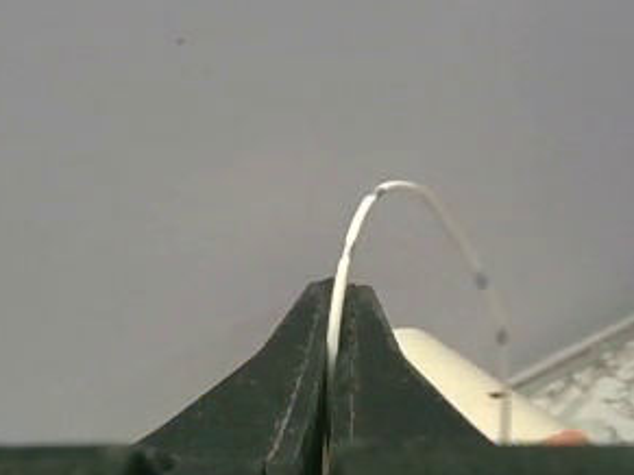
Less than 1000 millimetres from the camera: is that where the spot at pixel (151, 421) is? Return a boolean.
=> true
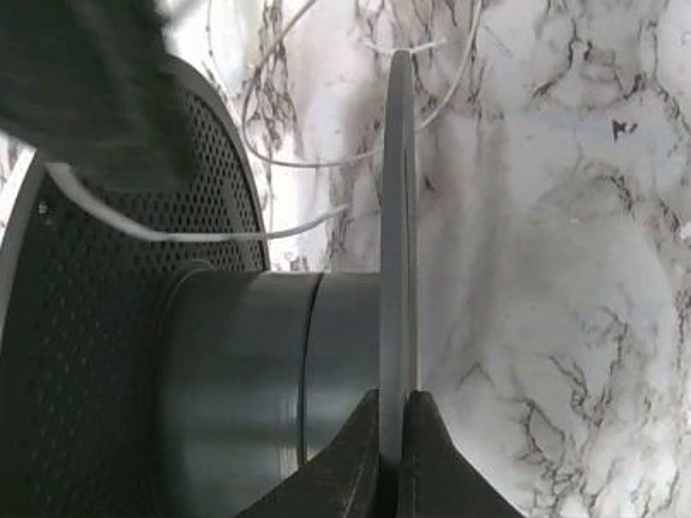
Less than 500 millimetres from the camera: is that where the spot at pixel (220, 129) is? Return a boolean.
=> true
